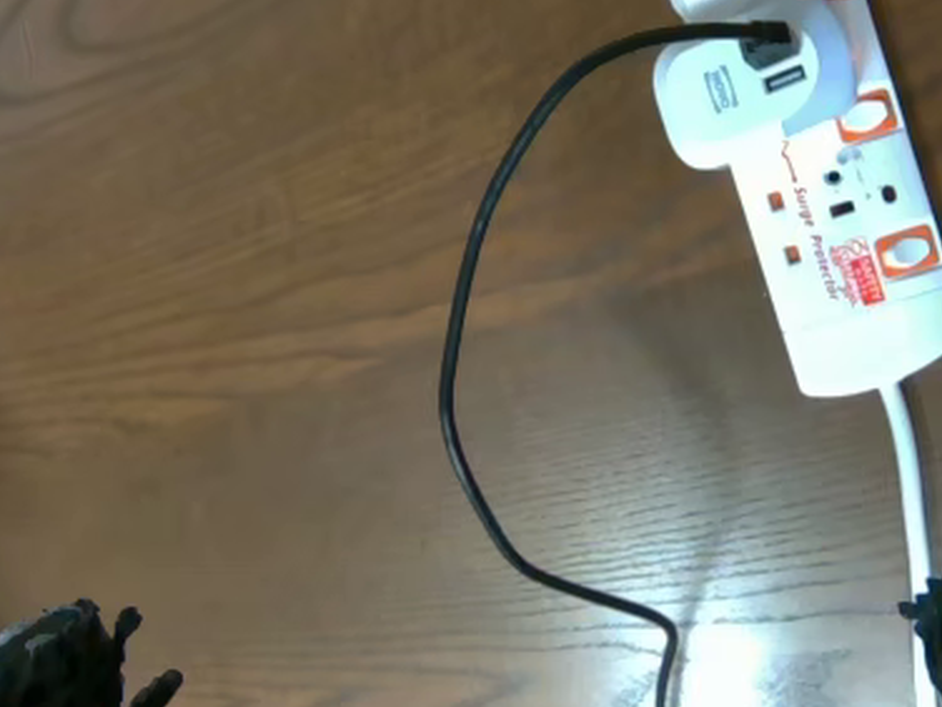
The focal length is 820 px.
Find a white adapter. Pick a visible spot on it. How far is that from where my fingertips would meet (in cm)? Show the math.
Where the fingertips would meet: at (491, 645), depth ≈ 9.5 cm
White adapter: at (782, 114), depth ≈ 28.6 cm
Ahead = object depth - fingertip depth = 28.6 - 9.5 = 19.1 cm
Right of the fingertips ≈ 10.2 cm
Down from the fingertips ≈ -11.7 cm
Distance = √(ahead² + right² + down²) = √(19.1² + 10.2² + (-11.7)²) = 24.6 cm
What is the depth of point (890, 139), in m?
0.31
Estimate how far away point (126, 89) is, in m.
0.47
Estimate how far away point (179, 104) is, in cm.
46.2
